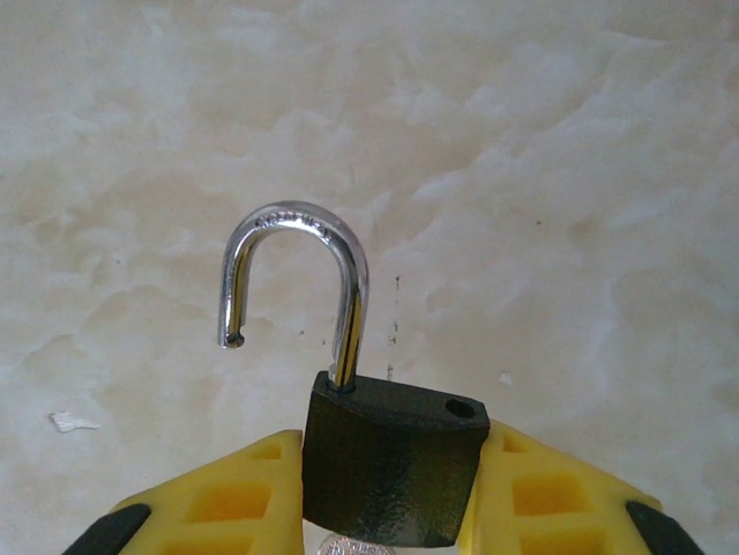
the padlock seen at (393, 457) depth (from camera) (cm) = 8
est. distance the padlock seen at (393, 457) to point (237, 426) (cm) = 10
point (27, 94) z-depth (cm) = 15
camera depth of point (687, 363) (cm) = 16
